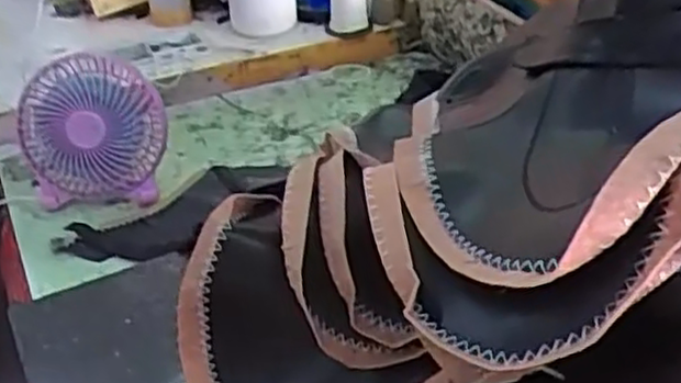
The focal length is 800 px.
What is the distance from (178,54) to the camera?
0.867m

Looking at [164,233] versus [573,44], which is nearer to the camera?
[573,44]

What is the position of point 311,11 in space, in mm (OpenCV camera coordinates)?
(-33, -202, 902)

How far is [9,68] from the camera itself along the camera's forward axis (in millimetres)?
807

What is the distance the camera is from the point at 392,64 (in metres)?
0.916

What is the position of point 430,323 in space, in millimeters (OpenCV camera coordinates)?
(37, 54, 329)

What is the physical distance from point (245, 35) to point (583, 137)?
576 millimetres

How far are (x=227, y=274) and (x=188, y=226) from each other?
0.221 meters

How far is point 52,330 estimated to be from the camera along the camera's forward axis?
56.6 centimetres

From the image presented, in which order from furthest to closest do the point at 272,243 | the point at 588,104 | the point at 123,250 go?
the point at 123,250
the point at 272,243
the point at 588,104

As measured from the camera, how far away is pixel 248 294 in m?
0.442

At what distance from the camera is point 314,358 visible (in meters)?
0.422

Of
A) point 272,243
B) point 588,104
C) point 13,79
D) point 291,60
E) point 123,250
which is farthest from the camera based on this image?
point 291,60

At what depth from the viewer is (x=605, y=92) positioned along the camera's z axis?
15.00 inches

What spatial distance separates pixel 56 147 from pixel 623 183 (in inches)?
21.06

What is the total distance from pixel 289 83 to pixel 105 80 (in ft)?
0.761

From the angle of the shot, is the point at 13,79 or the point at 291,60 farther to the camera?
the point at 291,60

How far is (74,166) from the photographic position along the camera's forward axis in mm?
688

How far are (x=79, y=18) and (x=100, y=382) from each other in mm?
537

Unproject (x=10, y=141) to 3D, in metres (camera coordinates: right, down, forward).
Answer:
(-0.309, -0.047, 0.754)

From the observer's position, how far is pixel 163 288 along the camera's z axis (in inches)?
23.06

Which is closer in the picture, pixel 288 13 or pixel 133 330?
pixel 133 330

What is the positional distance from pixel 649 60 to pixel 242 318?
25.0 centimetres
